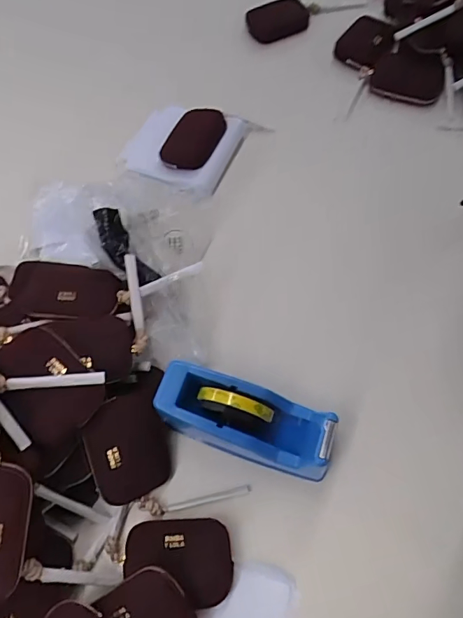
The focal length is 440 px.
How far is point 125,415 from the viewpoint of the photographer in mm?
510

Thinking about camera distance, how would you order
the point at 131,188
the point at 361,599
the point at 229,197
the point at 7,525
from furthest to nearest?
the point at 229,197
the point at 131,188
the point at 361,599
the point at 7,525

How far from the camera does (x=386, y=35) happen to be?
2.627 ft

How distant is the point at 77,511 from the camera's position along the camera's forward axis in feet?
1.634

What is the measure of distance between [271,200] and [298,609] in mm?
580

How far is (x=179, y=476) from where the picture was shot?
1.745 feet

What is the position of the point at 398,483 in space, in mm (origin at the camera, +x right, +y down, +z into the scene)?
(196, 205, 518)

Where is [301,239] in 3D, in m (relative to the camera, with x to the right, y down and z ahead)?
(0.122, -0.120, 0.760)

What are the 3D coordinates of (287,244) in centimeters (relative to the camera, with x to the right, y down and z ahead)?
(9.7, -11.1, 76.0)

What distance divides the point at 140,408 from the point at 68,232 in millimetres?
294

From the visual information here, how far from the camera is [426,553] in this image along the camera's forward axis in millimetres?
485

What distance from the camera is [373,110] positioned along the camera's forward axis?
2.537ft

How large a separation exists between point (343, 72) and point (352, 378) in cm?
55.2

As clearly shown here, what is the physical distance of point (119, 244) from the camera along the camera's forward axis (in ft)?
1.828

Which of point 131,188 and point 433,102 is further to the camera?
point 433,102

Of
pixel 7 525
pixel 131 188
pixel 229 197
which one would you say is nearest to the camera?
pixel 7 525

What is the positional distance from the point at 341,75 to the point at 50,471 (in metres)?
0.778

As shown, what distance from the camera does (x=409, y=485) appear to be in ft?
1.692

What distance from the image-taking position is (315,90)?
0.795 metres

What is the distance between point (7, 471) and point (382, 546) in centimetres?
40.4

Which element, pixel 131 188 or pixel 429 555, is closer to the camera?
pixel 429 555

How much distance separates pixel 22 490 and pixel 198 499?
0.632ft

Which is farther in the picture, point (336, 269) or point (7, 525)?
point (336, 269)
